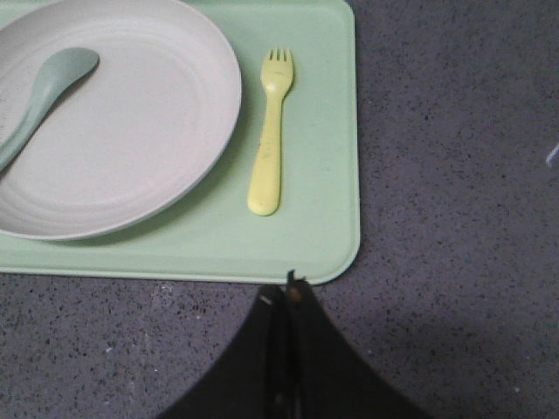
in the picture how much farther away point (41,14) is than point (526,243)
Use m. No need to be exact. 0.07
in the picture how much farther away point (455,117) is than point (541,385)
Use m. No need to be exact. 0.09
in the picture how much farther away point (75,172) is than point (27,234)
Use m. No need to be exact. 0.05
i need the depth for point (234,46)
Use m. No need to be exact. 0.37
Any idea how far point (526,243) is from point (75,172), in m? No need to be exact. 0.32
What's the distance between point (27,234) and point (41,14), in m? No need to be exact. 0.20
